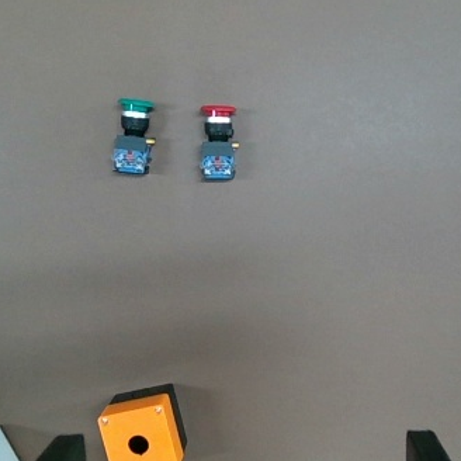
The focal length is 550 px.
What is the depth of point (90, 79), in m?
0.59
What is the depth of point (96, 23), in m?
0.58
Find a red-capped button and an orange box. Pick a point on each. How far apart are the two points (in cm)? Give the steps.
Red-capped button: pixel (218, 111), depth: about 57.2 cm
Orange box: pixel (141, 425), depth: about 57.7 cm
Difference in the image plane: about 34.2 cm
Depth difference = 57.7 - 57.2 = 0.5 cm
Total distance = sqrt(difference in the image plane^2 + depth difference^2) = sqrt(34.2^2 + 0.5^2) = 34.2 cm
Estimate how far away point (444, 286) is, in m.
0.63
